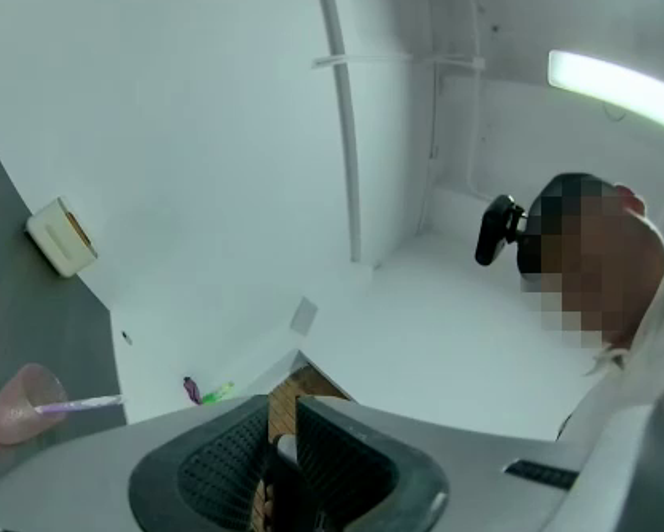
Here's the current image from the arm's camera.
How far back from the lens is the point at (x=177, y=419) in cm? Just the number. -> 7
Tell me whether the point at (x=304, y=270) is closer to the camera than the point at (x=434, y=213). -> yep
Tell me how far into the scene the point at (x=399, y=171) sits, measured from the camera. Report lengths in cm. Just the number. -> 150
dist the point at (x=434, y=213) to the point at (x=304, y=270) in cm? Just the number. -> 136
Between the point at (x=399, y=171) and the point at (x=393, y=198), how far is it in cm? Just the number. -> 18
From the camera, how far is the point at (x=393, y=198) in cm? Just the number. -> 157
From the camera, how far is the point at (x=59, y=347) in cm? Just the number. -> 25
